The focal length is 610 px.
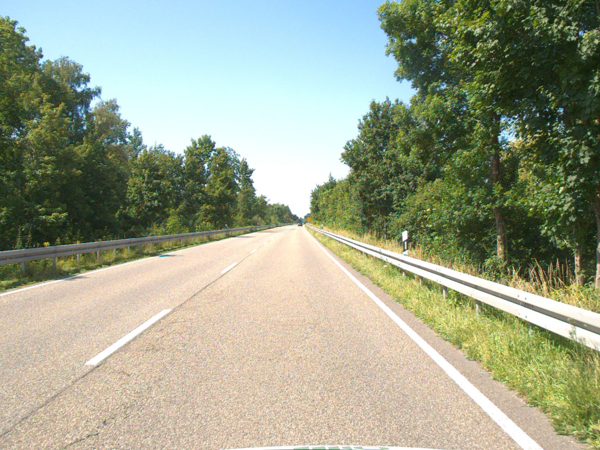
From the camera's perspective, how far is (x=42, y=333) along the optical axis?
846 cm

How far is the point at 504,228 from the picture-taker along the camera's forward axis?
887 inches

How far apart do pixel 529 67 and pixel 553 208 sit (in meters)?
2.93

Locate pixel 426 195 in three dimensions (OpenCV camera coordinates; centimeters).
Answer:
(683, -149, 3265)

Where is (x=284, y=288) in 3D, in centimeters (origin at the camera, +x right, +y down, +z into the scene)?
(-36, 143, 1424)

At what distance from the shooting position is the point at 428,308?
386 inches

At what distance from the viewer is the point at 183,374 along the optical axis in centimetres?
614

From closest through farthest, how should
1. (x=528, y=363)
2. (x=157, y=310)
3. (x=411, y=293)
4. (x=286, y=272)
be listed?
(x=528, y=363) < (x=157, y=310) < (x=411, y=293) < (x=286, y=272)

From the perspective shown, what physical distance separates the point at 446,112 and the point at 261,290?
11.2 meters

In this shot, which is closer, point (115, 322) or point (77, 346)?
point (77, 346)

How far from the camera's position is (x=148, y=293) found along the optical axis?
43.5ft

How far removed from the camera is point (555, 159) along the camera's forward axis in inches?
522

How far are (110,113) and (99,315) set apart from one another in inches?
2600

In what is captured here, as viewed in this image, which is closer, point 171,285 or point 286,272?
point 171,285

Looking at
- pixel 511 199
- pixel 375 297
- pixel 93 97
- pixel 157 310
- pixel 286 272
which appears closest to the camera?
pixel 157 310

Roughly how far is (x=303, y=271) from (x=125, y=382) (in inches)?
542

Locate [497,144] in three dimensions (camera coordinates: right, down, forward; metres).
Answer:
(7.26, -2.82, 22.17)

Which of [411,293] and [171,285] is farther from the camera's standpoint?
[171,285]

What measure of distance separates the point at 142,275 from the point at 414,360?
40.5ft

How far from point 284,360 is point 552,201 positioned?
848 centimetres

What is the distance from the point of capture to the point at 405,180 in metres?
41.9

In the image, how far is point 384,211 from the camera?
150 ft

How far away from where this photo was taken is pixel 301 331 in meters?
8.70
